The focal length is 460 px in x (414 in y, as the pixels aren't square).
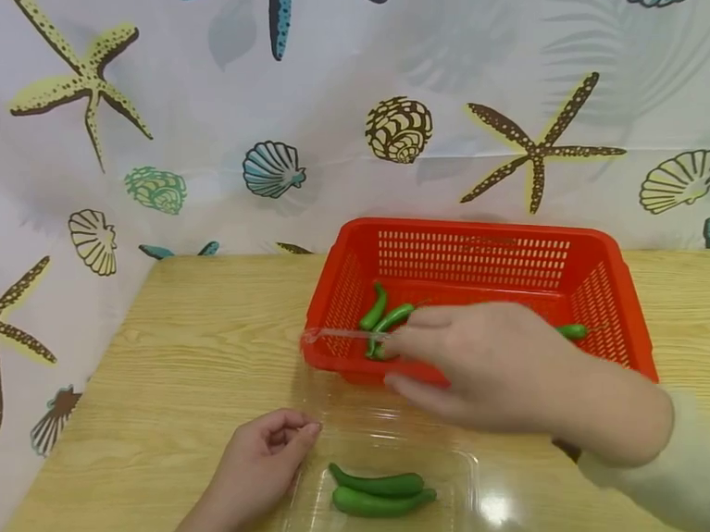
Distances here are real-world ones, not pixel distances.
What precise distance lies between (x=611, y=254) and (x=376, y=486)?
39.7 cm

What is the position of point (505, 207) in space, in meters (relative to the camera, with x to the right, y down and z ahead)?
(0.211, -0.090, 0.655)

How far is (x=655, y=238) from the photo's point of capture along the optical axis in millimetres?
669

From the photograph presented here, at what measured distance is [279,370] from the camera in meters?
0.593

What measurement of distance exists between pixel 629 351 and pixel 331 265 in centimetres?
33.6

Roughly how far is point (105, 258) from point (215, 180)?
0.190m

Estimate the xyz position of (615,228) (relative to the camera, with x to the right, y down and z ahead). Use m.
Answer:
(0.365, -0.058, 0.654)

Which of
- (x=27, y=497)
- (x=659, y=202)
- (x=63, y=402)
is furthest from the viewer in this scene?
(x=659, y=202)

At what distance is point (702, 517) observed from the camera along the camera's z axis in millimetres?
246

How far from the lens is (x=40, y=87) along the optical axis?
0.462 meters

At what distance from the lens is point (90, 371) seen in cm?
60.5

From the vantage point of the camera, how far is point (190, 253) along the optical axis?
0.762m

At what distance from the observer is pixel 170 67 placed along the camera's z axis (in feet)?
1.735

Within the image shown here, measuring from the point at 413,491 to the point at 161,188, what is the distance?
537mm

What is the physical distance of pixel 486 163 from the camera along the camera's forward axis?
60.3 centimetres

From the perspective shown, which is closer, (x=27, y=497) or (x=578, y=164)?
(x=27, y=497)

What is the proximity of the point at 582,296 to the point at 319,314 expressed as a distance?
0.331 meters

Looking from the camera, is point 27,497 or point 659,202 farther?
point 659,202

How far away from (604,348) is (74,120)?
2.089 ft

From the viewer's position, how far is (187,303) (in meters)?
0.679

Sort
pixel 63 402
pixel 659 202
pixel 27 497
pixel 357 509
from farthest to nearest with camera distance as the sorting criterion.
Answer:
1. pixel 659 202
2. pixel 63 402
3. pixel 27 497
4. pixel 357 509

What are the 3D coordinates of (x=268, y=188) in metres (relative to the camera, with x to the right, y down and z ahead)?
(-0.119, -0.119, 0.642)

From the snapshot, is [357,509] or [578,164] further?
[578,164]
